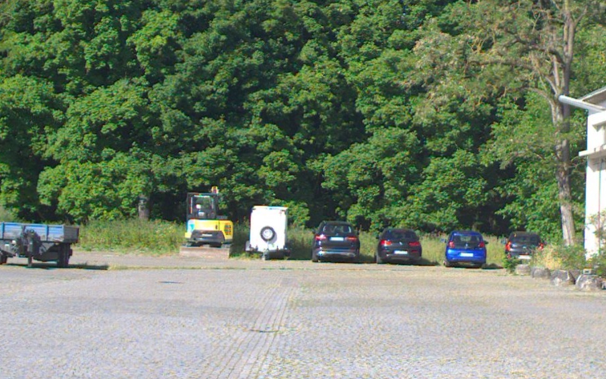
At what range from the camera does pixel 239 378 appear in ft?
77.4

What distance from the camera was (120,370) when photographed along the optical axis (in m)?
23.8

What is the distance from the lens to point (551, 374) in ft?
78.7

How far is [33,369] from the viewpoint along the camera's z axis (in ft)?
76.4

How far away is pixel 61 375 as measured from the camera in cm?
2249
